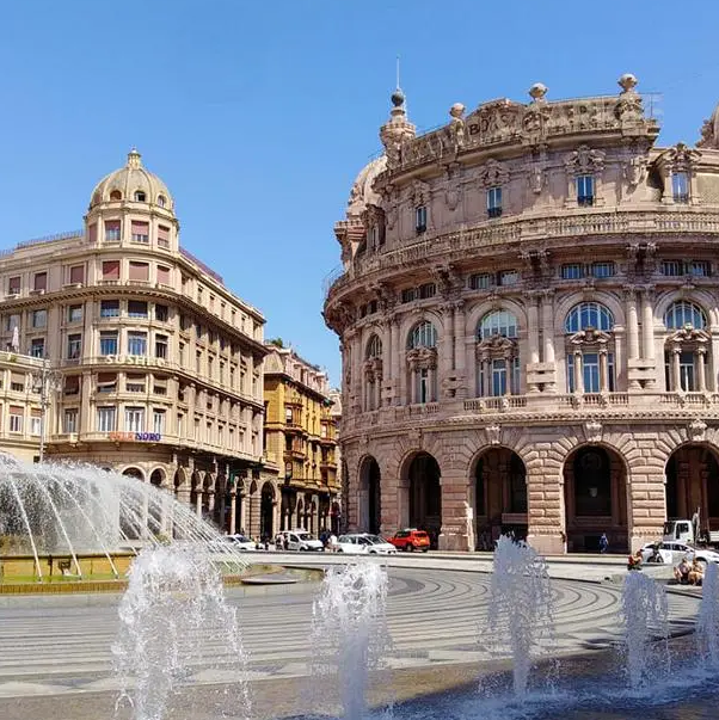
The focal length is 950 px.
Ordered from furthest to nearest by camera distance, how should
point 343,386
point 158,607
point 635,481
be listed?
point 343,386
point 635,481
point 158,607

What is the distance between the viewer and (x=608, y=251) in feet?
139

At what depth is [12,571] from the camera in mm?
19549

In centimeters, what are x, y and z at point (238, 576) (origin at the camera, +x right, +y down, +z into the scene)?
(-297, 529, 2310)

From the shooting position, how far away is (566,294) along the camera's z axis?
42.9 m

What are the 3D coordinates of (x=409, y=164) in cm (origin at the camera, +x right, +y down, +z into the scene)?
(245, -971, 4734)

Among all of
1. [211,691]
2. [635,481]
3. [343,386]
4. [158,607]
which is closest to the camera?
[158,607]

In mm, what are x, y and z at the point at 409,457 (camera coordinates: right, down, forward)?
(2376, 4704, 45594)

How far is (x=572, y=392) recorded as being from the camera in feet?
138

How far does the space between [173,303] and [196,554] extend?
150ft

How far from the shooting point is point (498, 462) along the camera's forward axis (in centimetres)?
4628

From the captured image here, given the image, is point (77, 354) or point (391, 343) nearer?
point (391, 343)

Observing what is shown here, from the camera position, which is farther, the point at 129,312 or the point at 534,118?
the point at 129,312

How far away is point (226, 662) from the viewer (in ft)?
37.0

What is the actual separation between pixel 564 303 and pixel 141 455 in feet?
91.0

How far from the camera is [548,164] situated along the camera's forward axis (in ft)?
144

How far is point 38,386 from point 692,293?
125 feet

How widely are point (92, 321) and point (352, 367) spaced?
1779 centimetres

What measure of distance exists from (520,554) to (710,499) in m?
36.9

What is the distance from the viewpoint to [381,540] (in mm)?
44416

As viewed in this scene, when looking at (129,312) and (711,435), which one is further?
(129,312)

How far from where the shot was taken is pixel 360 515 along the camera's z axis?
48.8 m

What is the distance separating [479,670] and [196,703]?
360cm
